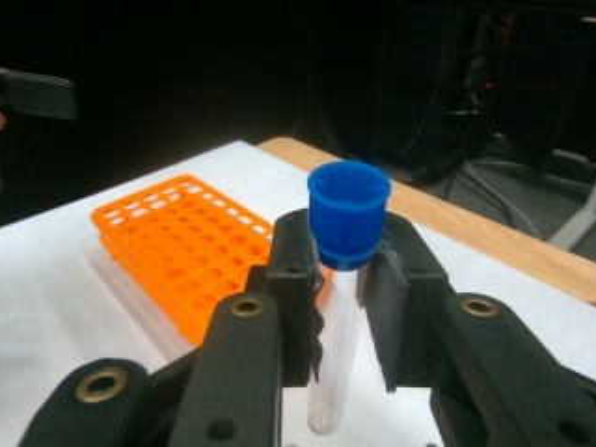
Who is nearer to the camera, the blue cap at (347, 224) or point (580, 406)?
point (580, 406)
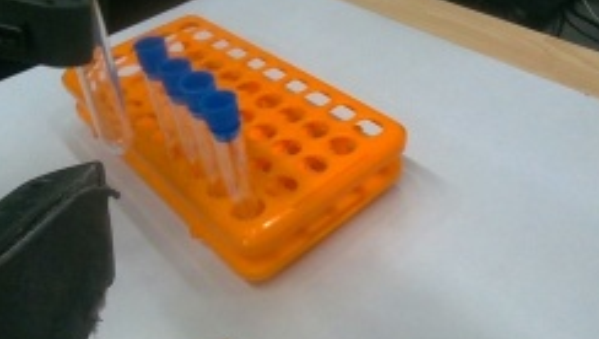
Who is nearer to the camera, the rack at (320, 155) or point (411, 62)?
rack at (320, 155)
